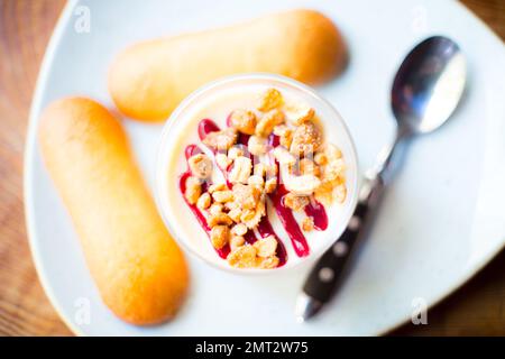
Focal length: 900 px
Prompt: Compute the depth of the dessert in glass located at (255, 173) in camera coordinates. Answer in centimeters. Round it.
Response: About 34 cm from the camera.

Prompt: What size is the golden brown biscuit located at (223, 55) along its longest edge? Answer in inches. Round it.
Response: I make the golden brown biscuit located at (223, 55) about 4 in.

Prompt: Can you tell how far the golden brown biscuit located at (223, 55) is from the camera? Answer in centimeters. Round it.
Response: That's 37 cm.

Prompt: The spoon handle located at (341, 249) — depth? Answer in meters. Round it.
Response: Estimated at 0.37 m.

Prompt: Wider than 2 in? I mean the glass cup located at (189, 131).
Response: yes

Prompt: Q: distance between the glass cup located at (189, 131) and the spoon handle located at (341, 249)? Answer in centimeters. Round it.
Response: It comes to 8 cm.

